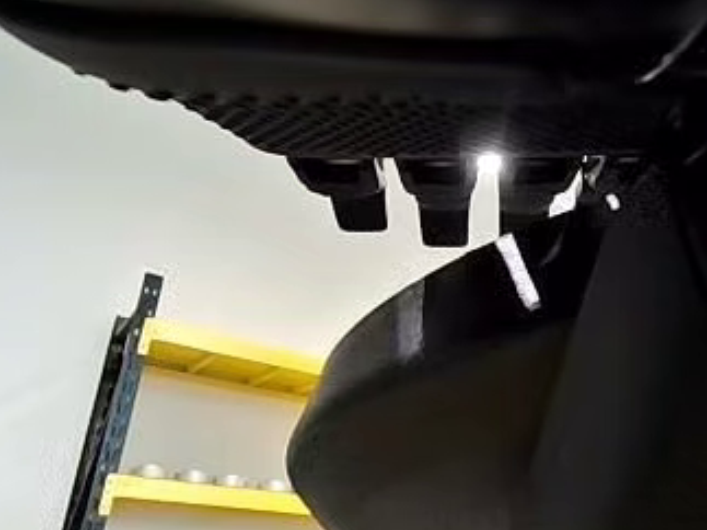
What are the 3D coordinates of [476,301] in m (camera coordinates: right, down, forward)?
(0.022, 0.007, 0.118)

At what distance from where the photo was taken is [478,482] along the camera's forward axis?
0.12 metres

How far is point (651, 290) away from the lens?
0.224 ft

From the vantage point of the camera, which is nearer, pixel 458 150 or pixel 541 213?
pixel 458 150

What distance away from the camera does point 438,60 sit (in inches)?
2.40

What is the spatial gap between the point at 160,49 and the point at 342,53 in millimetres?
17

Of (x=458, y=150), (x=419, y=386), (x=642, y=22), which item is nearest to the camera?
(x=642, y=22)

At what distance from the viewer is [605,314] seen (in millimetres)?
77

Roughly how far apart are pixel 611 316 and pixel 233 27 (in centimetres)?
5.1

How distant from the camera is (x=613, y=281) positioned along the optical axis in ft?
0.25

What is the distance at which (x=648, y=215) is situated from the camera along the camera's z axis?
0.220 feet

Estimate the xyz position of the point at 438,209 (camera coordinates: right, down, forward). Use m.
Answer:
(0.016, -0.010, 0.129)

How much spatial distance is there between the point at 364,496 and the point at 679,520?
78mm

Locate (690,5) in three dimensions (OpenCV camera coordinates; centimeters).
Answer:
(2.8, -2.2, 5.3)

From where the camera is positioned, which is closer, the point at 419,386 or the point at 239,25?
the point at 239,25

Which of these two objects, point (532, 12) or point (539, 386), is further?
point (539, 386)

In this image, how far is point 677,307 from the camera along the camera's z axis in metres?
0.07

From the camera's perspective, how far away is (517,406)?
0.11m

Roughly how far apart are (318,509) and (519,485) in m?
0.05

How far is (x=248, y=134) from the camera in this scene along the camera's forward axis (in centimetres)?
8.6

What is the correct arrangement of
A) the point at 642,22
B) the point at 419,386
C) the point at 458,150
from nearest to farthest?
the point at 642,22 → the point at 458,150 → the point at 419,386

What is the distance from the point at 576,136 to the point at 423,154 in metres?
0.02
